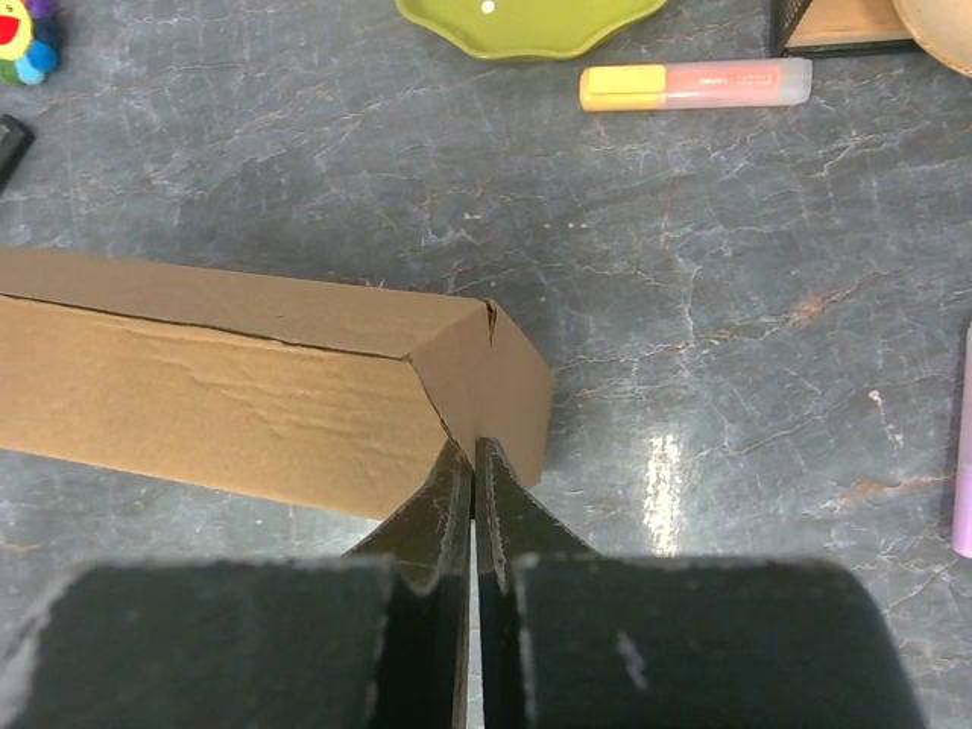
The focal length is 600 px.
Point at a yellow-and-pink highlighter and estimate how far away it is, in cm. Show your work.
Pixel: (691, 84)
Endpoints: (578, 90), (811, 81)
Span in pixels = √((811 − 578)² + (90 − 81)²) = 233 px
Real span ≈ 11.8 cm
Distance = focal length × real span / span in pixels = 600 × 11.8 / 233 = 30.4 cm
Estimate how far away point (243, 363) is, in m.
0.173
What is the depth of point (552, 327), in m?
0.341
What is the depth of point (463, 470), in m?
0.118
